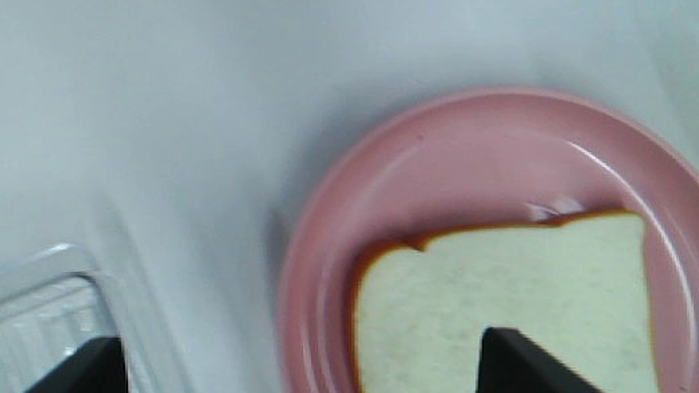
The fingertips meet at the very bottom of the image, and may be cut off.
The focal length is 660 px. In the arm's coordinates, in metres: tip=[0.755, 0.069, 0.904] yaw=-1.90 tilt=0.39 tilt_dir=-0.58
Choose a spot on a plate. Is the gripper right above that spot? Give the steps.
Plate: pixel (490, 154)
Where the gripper would land: (247, 281)
Error right in the image ~ 0.109 m
Error up in the image ~ 0.061 m
Image right, in the arm's axes = (cos(yaw), sin(yaw)) = (cos(-1.90), sin(-1.90)) = (-0.323, -0.946)
Image up, in the arm's axes = (-sin(yaw), cos(yaw)) = (0.946, -0.323)
Move = error right * image right + error up * image up = 0.109 * (-0.323, -0.946) + 0.061 * (0.946, -0.323) = (0.022, -0.123) m
New position = tip + move = (0.755, 0.069) + (0.022, -0.123) = (0.777, -0.054) m
Length of the move = sqrt(0.022**2 + (-0.123)**2) = 0.125 m
Lined up (within 0.02 m)? 0.125 >= 0.02, so no
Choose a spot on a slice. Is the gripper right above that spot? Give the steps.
Slice: pixel (562, 281)
Where the gripper would land: (247, 281)
Error right in the image ~ 0.133 m
Error up in the image ~ 0.004 m
Image right, in the arm's axes = (cos(yaw), sin(yaw)) = (cos(-1.90), sin(-1.90)) = (-0.323, -0.946)
Image up, in the arm's axes = (-sin(yaw), cos(yaw)) = (0.946, -0.323)
Move = error right * image right + error up * image up = 0.133 * (-0.323, -0.946) + 0.004 * (0.946, -0.323) = (-0.039, -0.127) m
New position = tip + move = (0.755, 0.069) + (-0.039, -0.127) = (0.716, -0.058) m
Length of the move = sqrt((-0.039)**2 + (-0.127)**2) = 0.133 m
Lined up (within 0.02 m)? 0.133 >= 0.02, so no
